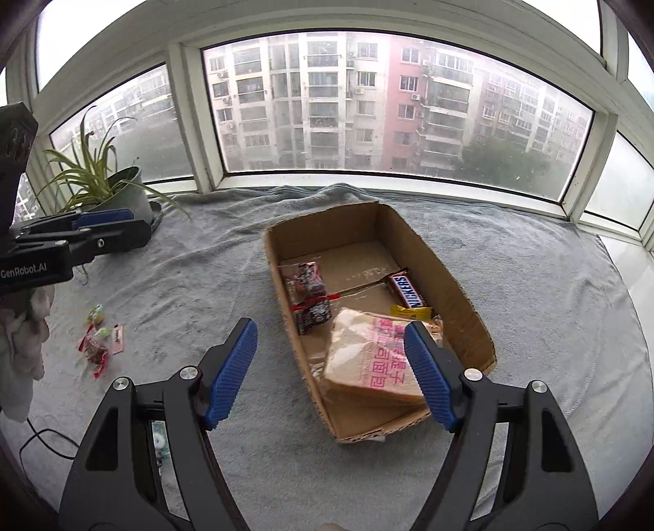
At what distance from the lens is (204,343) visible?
0.258 metres

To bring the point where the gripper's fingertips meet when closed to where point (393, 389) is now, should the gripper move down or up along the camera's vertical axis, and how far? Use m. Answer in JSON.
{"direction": "down", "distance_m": 0.074}

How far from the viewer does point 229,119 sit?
40.2 centimetres

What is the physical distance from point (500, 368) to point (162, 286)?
463 mm

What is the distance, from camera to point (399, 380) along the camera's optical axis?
0.189 metres

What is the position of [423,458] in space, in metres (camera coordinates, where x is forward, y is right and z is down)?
(0.168, 0.090, 0.188)

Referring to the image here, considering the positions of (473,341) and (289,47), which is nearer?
(473,341)

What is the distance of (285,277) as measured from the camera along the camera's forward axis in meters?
0.300

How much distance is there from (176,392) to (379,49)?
1.520 feet

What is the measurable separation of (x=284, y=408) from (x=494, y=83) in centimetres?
57.7

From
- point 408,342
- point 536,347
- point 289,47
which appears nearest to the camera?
point 408,342

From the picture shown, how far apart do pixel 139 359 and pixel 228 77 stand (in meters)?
0.466

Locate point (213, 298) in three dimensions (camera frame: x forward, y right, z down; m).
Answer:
(0.302, -0.149, 0.052)

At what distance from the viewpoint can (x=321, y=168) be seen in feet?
1.547

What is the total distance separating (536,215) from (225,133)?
0.693 metres

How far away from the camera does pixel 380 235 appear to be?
1.170 ft

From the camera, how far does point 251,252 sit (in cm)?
35.8

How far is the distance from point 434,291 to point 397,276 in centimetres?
4.9

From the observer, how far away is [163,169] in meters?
0.480

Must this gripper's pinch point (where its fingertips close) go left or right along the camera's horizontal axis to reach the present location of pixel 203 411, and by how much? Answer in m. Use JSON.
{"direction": "left", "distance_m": 0.039}

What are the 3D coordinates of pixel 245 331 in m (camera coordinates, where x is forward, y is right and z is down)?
(0.099, -0.035, 0.031)

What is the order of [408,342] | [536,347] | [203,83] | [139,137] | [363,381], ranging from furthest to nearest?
[139,137] → [203,83] → [536,347] → [363,381] → [408,342]

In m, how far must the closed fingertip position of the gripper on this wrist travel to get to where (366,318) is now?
0.116

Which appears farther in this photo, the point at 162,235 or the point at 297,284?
the point at 162,235

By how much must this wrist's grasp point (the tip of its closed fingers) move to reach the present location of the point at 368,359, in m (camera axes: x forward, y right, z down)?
(0.074, 0.034, 0.050)

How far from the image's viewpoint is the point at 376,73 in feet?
1.078

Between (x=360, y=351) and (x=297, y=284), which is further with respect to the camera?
(x=297, y=284)
